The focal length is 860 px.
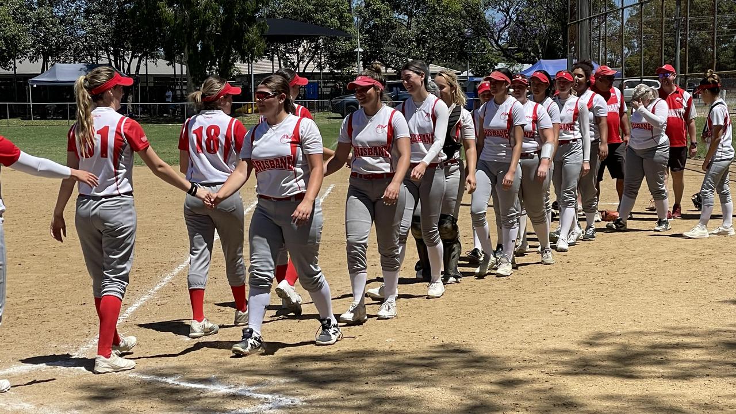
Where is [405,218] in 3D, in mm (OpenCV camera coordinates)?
(310, 97, 7051)

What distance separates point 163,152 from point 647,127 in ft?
54.9

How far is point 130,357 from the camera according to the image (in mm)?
5949

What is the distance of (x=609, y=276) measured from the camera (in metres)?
8.16

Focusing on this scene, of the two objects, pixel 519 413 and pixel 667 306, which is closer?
pixel 519 413

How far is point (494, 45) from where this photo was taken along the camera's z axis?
191 ft

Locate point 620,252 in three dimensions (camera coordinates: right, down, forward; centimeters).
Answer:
(278, 50, 941)

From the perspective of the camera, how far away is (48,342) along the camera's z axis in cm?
637

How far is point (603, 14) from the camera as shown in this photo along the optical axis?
19922 millimetres

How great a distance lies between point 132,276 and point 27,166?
4013mm

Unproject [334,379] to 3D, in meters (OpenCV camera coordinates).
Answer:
(-0.20, 1.05, 5.20)

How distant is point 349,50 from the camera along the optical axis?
59656 millimetres

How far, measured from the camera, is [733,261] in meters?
8.50

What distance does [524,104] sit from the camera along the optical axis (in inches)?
332

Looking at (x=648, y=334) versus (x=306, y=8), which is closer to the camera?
(x=648, y=334)

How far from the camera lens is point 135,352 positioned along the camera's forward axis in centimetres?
610

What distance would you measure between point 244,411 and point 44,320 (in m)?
3.15

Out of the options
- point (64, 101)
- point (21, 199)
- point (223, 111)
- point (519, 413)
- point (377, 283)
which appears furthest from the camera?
point (64, 101)

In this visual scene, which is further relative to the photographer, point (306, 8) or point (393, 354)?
point (306, 8)

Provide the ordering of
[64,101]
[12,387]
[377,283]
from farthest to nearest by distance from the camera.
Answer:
[64,101] → [377,283] → [12,387]

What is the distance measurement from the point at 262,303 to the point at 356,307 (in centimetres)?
109

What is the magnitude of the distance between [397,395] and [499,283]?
3616 millimetres

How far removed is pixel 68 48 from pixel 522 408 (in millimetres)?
58984
